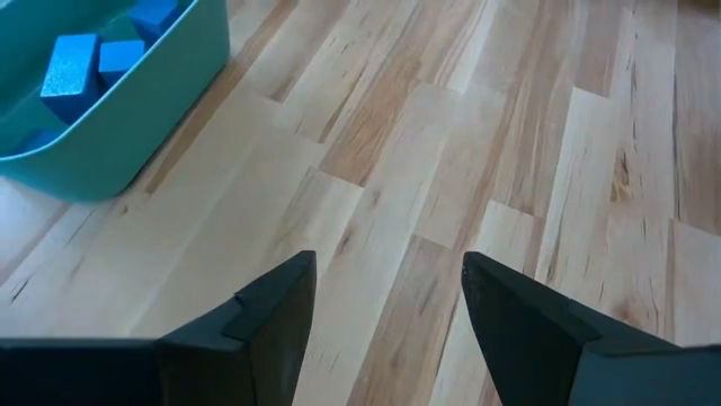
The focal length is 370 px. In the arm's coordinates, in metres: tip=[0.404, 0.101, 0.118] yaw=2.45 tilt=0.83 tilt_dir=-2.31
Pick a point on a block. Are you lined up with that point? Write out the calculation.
Block: at (69, 91)
Where the gripper would land if lowered vertically: (369, 333)
Error right in the picture: about -0.204 m
Error up in the picture: about 0.146 m
Picture right, in the arm's axes = (cos(yaw), sin(yaw)) = (cos(2.45), sin(2.45)) = (-0.770, 0.638)
Picture up, in the arm's axes = (-sin(yaw), cos(yaw)) = (-0.638, -0.770)
Move = error right * picture right + error up * picture up = -0.204 * (-0.770, 0.638) + 0.146 * (-0.638, -0.770) = (0.064, -0.243) m
New position = tip + move = (0.404, 0.101) + (0.064, -0.243) = (0.468, -0.142) m
Length of the move = sqrt(0.064^2 + (-0.243)^2) = 0.251 m
Lined up (within 0.02 m)? 0.251 >= 0.02, so no
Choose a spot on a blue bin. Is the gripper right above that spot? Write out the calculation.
Blue bin: at (81, 168)
Where the gripper would land if lowered vertically: (369, 333)
Error right in the picture: about -0.164 m
Error up in the picture: about 0.077 m
Picture right, in the arm's axes = (cos(yaw), sin(yaw)) = (cos(2.45), sin(2.45)) = (-0.770, 0.638)
Picture up, in the arm's axes = (-sin(yaw), cos(yaw)) = (-0.638, -0.770)
Move = error right * picture right + error up * picture up = -0.164 * (-0.770, 0.638) + 0.077 * (-0.638, -0.770) = (0.077, -0.164) m
New position = tip + move = (0.404, 0.101) + (0.077, -0.164) = (0.481, -0.063) m
Length of the move = sqrt(0.077^2 + (-0.164)^2) = 0.181 m
Lined up (within 0.02 m)? 0.181 >= 0.02, so no
